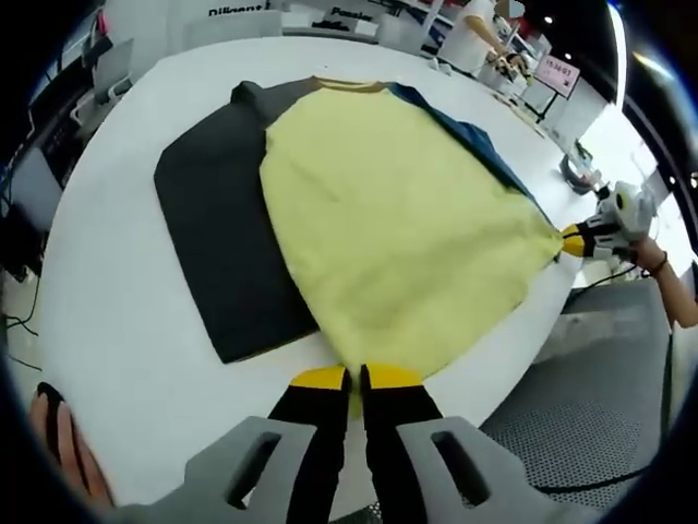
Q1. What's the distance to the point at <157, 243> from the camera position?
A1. 12.4 centimeters

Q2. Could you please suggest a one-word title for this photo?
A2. Folding

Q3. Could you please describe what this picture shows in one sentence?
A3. Two grippers with yellow tips, one in the foreground and one at the right, hold the edge of a yellow garment with dark sleeves that lies partly over a flat black item on a white table.

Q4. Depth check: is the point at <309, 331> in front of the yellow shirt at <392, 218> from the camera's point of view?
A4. yes

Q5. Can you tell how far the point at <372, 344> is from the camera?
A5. 12.9 centimeters

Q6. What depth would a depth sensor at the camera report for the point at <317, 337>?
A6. 13.1 centimeters

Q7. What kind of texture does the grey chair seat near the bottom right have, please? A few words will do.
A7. A fine mesh texture

